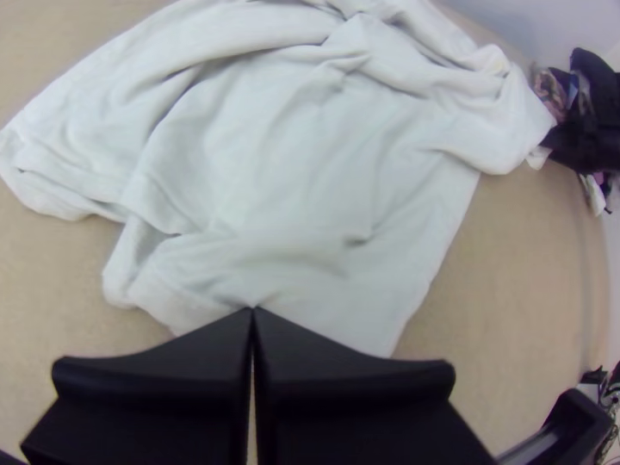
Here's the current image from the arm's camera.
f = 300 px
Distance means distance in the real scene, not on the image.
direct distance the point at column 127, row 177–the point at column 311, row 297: 12.9 cm
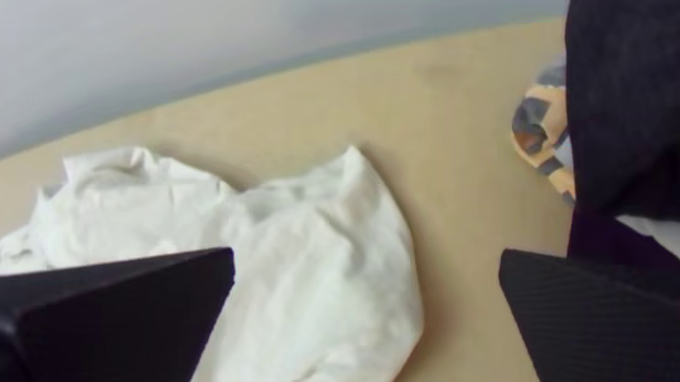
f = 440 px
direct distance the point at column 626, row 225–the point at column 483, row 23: 30.0 cm
